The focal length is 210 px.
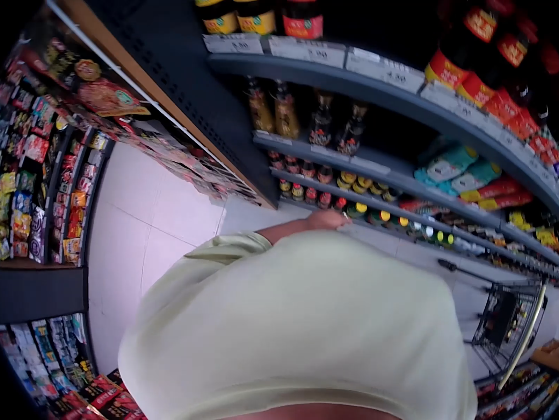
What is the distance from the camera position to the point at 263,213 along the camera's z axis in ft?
5.049

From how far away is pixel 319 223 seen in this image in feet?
1.551

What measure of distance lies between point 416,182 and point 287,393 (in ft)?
1.900

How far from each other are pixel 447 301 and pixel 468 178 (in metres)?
0.378

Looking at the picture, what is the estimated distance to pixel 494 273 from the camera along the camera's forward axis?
3.274 ft

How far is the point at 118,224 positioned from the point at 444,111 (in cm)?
235.6

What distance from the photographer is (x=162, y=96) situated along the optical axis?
0.230 m

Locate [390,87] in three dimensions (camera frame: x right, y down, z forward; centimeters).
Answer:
(14.5, -16.5, 22.3)

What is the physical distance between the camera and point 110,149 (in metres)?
1.750

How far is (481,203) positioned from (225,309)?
2.277 ft

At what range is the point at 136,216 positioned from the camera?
1670 mm

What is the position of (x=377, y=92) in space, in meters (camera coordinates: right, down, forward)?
(0.134, -0.166, 0.244)

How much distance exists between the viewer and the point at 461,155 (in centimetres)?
30.4

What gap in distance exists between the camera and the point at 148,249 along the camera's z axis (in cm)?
164.6

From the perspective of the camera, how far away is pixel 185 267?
24.1 cm

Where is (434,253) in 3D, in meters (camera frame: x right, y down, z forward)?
(1.035, 0.305, 1.144)

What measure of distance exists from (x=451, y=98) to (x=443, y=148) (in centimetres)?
22.5
